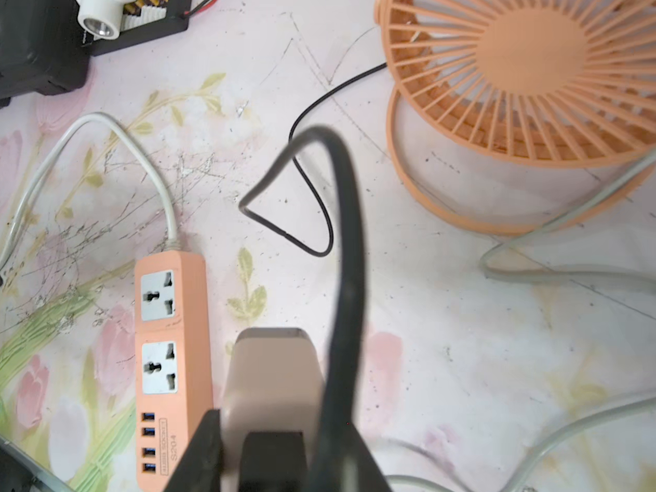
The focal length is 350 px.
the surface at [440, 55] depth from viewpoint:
168mm.
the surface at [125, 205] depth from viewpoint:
318mm.
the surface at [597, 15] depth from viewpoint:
129mm.
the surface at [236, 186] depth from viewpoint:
282mm.
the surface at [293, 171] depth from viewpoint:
269mm.
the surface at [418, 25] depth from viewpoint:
162mm.
